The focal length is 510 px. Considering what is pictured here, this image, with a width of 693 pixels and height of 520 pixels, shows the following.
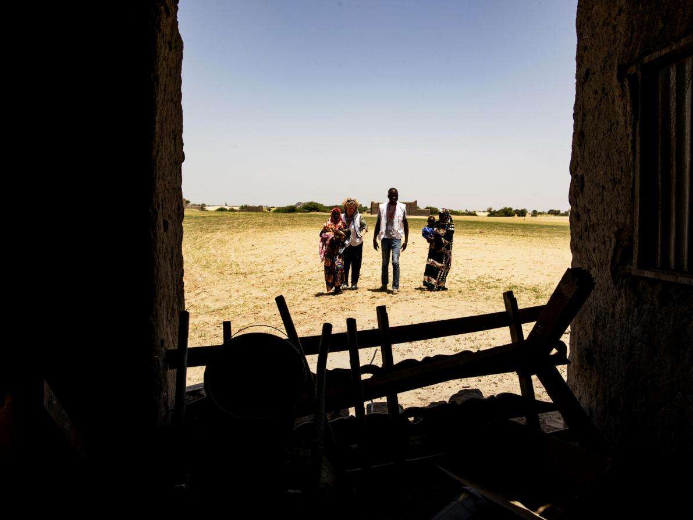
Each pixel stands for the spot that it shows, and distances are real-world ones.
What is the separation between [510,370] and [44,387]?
2.02 metres

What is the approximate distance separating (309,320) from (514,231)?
2417 cm

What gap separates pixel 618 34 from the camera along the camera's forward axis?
2822 mm

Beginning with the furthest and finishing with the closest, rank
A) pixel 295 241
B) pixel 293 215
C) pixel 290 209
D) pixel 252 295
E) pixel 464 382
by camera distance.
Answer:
pixel 290 209
pixel 293 215
pixel 295 241
pixel 252 295
pixel 464 382

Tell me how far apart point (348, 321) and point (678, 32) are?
2079 mm

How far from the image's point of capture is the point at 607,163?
9.78 ft

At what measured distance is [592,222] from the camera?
3.14 m

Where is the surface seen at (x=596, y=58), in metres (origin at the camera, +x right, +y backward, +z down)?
(1.51, -3.07, -1.22)

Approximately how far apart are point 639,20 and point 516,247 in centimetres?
1704

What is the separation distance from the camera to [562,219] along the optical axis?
53.6 meters

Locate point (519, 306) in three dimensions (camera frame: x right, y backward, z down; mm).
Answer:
(2849, -8350, 756)

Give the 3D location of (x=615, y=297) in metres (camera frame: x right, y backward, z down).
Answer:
(1.52, -2.86, 0.21)

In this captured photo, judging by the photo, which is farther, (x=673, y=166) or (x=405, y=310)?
(x=405, y=310)

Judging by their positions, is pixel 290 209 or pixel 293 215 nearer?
pixel 293 215

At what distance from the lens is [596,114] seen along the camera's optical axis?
3.09 m

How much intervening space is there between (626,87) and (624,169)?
0.44 metres

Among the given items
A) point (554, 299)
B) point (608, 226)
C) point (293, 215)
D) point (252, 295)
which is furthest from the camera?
point (293, 215)

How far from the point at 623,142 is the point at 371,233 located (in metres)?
21.4

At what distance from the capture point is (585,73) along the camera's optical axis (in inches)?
126

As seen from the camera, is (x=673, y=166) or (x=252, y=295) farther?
(x=252, y=295)

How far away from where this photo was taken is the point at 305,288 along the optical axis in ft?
36.4

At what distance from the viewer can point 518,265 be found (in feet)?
45.4

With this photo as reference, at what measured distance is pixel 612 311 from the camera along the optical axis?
287 cm
